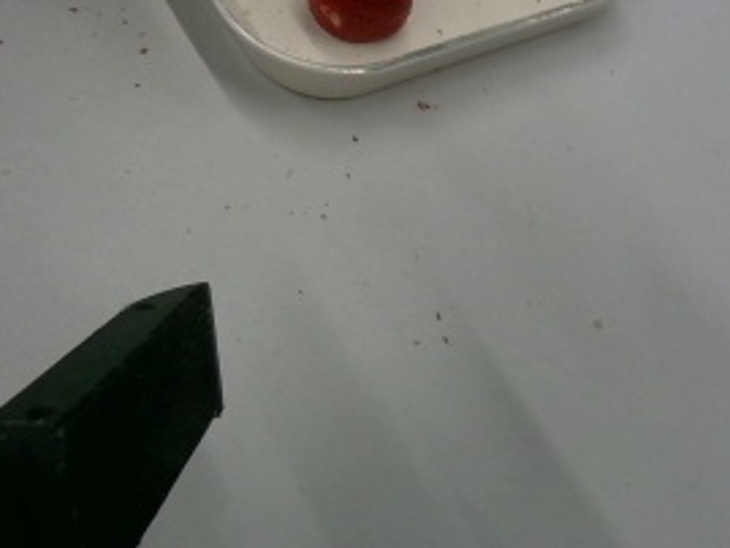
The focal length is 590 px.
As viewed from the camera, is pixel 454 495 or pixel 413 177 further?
pixel 413 177

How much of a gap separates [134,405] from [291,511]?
0.063 meters

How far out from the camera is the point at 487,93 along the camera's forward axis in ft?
0.589

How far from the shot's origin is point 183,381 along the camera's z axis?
8.0 centimetres

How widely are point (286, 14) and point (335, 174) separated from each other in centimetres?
5.4

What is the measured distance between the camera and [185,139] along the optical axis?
15.4 centimetres

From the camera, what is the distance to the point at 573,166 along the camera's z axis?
0.568ft

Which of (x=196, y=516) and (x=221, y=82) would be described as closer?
(x=196, y=516)

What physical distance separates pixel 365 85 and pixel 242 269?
0.196ft

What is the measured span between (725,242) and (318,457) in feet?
0.451

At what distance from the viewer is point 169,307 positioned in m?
0.078

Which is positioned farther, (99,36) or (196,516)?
(99,36)

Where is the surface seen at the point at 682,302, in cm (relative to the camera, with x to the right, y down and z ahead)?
(9.0, 0.8, 15.9)

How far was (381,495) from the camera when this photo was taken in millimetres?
126

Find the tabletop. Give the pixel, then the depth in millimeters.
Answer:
(462, 237), 156 millimeters

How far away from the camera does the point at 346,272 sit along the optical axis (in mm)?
146

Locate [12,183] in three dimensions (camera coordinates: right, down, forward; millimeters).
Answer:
(-80, -21, 142)

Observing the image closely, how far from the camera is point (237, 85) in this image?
16.4 centimetres
